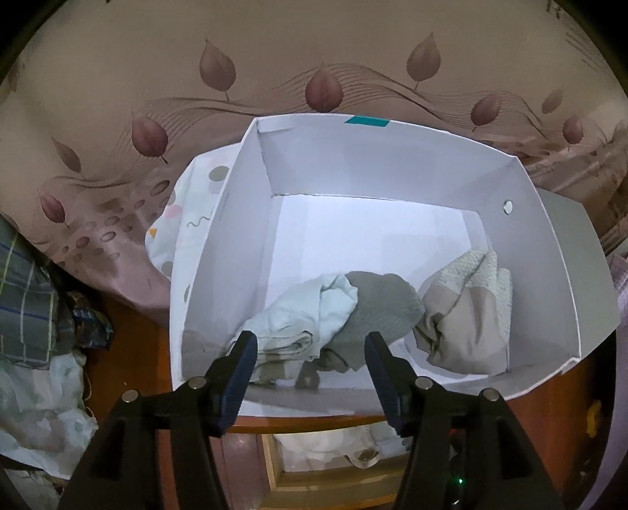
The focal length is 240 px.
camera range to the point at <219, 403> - 6.5 cm
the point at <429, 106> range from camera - 30.0 cm
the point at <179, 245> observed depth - 26.9 cm
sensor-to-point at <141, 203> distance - 37.9 cm
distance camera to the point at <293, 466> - 33.0 cm
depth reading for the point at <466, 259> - 20.9 cm
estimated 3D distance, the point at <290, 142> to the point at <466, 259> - 21.1 cm
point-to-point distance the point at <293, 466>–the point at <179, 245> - 41.3 cm
